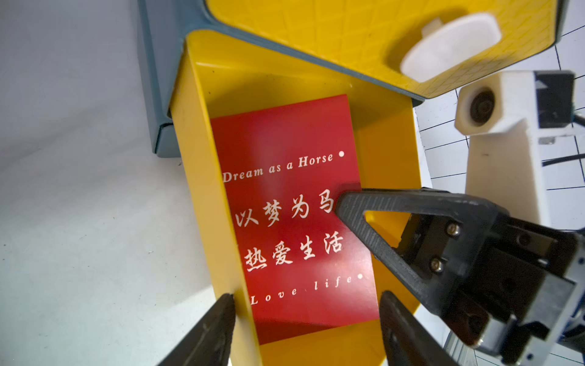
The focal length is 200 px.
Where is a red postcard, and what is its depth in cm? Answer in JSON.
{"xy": [287, 155], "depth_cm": 12.5}
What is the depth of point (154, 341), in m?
0.15
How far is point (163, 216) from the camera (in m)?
0.17
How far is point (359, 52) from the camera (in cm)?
8.8
